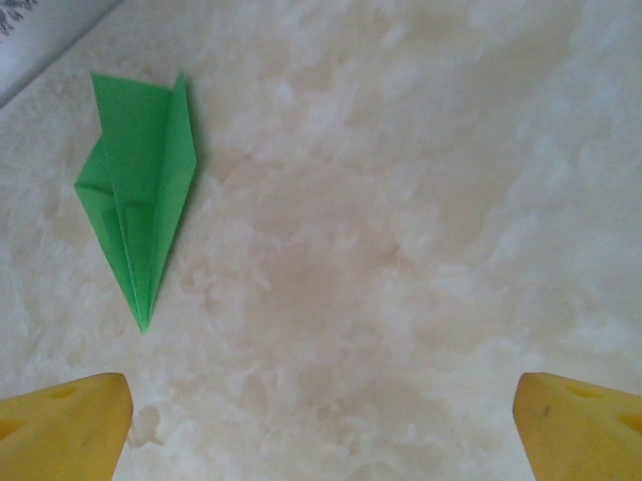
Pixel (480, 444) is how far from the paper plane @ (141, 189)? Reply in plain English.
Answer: Between the paper plane @ (141, 189) and pixel (480, 444), the distance is 282 millimetres.
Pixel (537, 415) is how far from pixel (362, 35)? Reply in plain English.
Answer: Between pixel (362, 35) and pixel (537, 415), the distance is 232 millimetres.
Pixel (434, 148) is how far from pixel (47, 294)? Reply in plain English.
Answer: Between pixel (47, 294) and pixel (434, 148), the distance is 394 millimetres.
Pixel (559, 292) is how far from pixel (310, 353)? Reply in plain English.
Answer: Between pixel (310, 353) and pixel (559, 292), the distance is 127 millimetres.
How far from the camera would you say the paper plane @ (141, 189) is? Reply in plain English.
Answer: The distance from the camera to the paper plane @ (141, 189) comes out to 307 millimetres.
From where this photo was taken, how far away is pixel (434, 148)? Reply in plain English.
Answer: Pixel (434, 148) is at a depth of 205 millimetres.
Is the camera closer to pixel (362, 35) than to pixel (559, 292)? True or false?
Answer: false
